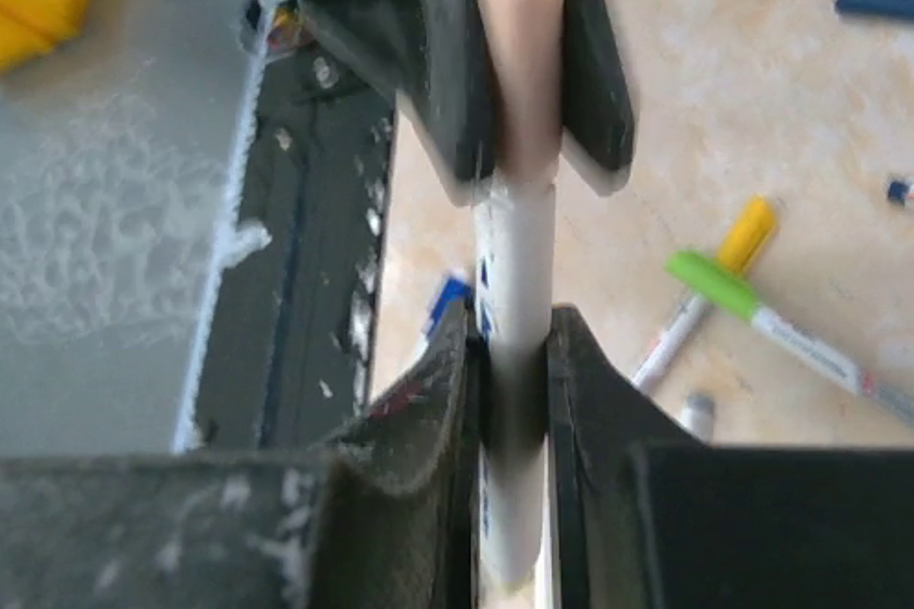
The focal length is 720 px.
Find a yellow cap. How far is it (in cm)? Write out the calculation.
Location: (754, 223)
Edge pixels: (727, 267), (767, 205)
Size in the image = √((767 − 727)² + (267 − 205)²) = 74 px
Physical size ≈ 3.1 cm
Depth = focal length × physical size / size in the image = 720 × 3.1 / 74 = 30.2 cm
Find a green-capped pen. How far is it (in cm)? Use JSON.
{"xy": [701, 273], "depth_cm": 29.3}
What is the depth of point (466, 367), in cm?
10.9
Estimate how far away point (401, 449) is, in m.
0.08
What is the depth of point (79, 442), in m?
0.44
